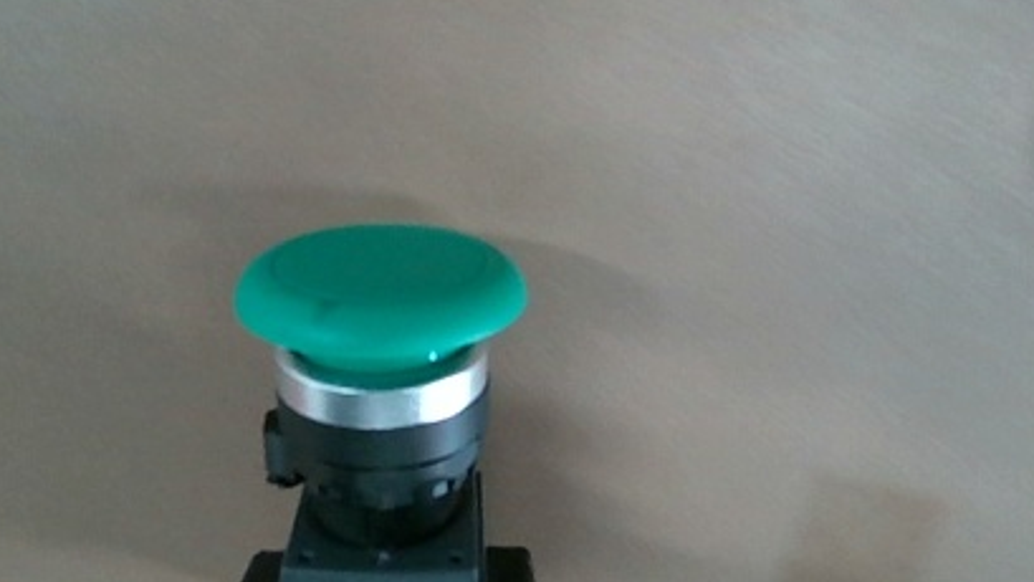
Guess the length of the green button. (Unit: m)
Roughly 0.036 meters.
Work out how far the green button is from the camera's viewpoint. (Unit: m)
I'd say 0.120 meters.
